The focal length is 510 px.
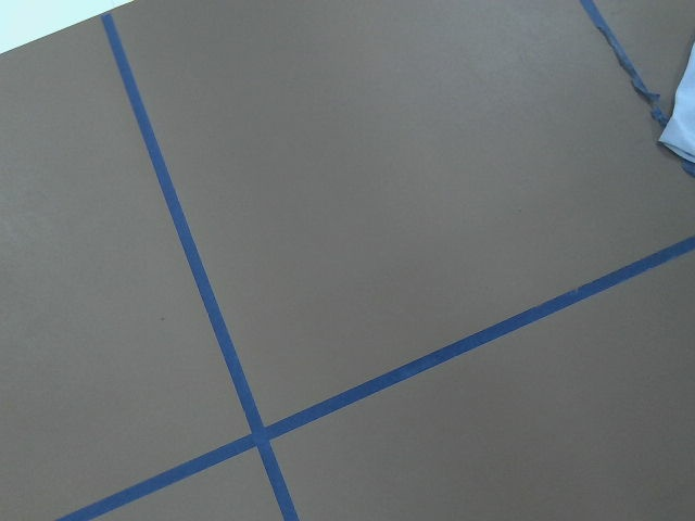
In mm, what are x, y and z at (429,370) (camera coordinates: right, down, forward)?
(63, 82, 388)

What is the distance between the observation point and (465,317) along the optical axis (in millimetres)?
395

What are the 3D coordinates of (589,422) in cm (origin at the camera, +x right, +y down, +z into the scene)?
(18.0, 11.9, 37.6)

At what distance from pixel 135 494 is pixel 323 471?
0.141 m

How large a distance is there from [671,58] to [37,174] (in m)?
0.556

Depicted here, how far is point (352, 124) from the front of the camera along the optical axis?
1.415 ft

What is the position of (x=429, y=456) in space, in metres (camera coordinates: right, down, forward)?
(0.060, 0.143, 0.375)

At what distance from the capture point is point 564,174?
0.417 meters

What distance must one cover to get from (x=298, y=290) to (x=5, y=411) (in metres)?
0.245

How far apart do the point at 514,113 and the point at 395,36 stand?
125 mm

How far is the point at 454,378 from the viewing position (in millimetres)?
386

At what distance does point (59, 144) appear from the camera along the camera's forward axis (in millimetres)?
435

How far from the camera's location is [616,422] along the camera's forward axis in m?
0.376

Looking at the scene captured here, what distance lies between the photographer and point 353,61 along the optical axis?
0.444 m

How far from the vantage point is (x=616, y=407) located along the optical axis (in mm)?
378

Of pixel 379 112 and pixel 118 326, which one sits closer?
pixel 118 326

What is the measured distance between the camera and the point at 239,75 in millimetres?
444

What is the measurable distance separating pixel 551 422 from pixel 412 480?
0.112 meters

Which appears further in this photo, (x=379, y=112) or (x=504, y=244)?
(x=379, y=112)

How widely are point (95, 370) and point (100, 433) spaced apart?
4.8 cm

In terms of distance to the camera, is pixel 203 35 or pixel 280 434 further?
pixel 203 35
